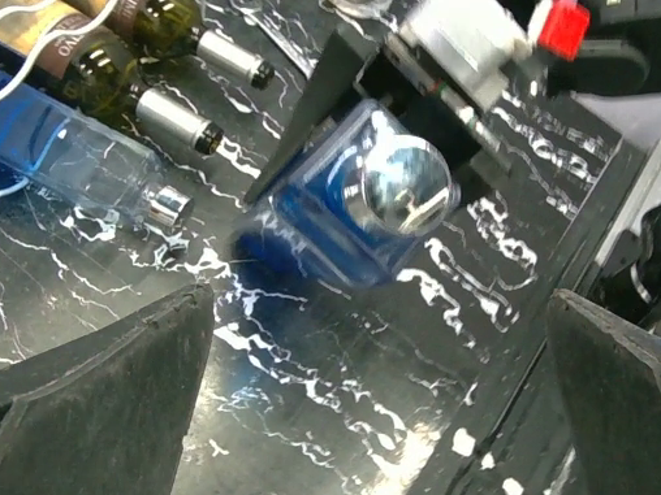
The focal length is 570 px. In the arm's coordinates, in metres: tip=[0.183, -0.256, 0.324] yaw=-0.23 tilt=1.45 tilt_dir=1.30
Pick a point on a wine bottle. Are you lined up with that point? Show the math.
Wine bottle: at (85, 69)
Going straight down, the gripper lands at: (244, 479)
Offset right in the image ≈ -0.175 m
Offset up in the image ≈ 0.286 m
Image right, in the arm's axes = (cos(yaw), sin(yaw)) = (cos(-0.23), sin(-0.23)) = (0.974, -0.228)
Image up, in the arm's axes = (-sin(yaw), cos(yaw)) = (0.228, 0.974)
Move = offset right * image right + offset up * image up = -0.175 * (0.974, -0.228) + 0.286 * (0.228, 0.974) = (-0.105, 0.318) m
New position = tip + move = (0.183, -0.256) + (-0.105, 0.318) = (0.078, 0.062) m
Distance to move = sqrt((-0.105)^2 + 0.318^2) = 0.335 m
Lined up (within 0.02 m)? 0.335 >= 0.02, so no
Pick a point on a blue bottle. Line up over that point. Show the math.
Blue bottle: at (361, 199)
Going straight down, the gripper lands at: (244, 479)
Offset right in the image ≈ 0.003 m
Offset up in the image ≈ 0.055 m
Image right, in the arm's axes = (cos(yaw), sin(yaw)) = (cos(-0.23), sin(-0.23)) = (0.974, -0.228)
Image up, in the arm's axes = (-sin(yaw), cos(yaw)) = (0.228, 0.974)
Move = offset right * image right + offset up * image up = 0.003 * (0.974, -0.228) + 0.055 * (0.228, 0.974) = (0.015, 0.053) m
New position = tip + move = (0.183, -0.256) + (0.015, 0.053) = (0.198, -0.203) m
Distance to move = sqrt(0.015^2 + 0.053^2) = 0.055 m
Lined up before moving (within 0.02 m)? 0.055 >= 0.02, so no
